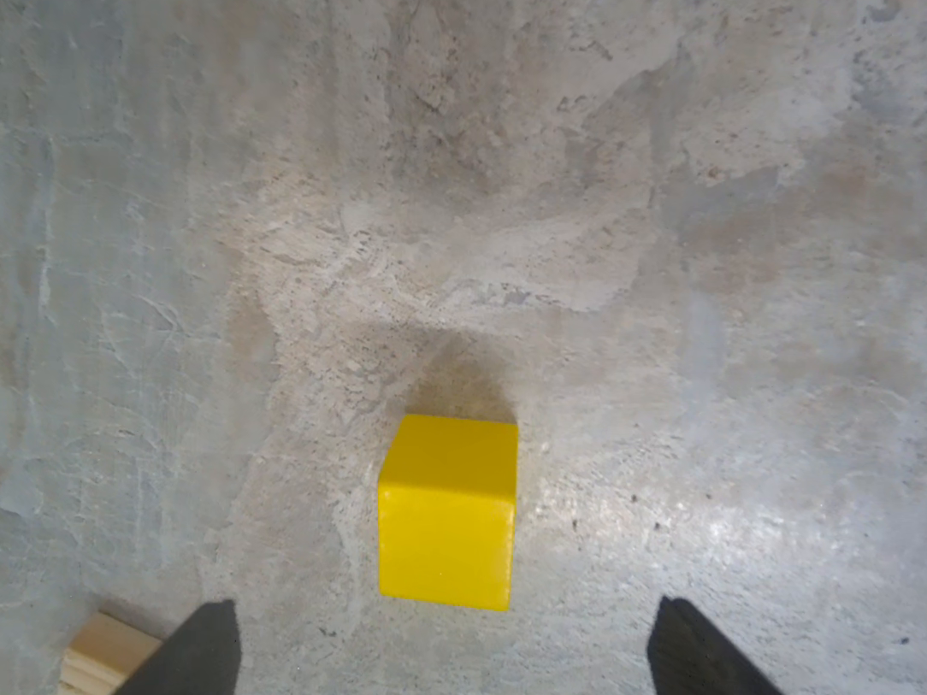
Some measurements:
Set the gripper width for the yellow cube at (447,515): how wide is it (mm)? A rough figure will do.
roughly 30 millimetres
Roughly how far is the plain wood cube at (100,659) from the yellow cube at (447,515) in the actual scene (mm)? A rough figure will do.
Close to 132 millimetres.
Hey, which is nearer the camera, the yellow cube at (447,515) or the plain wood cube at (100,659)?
I'd say the yellow cube.
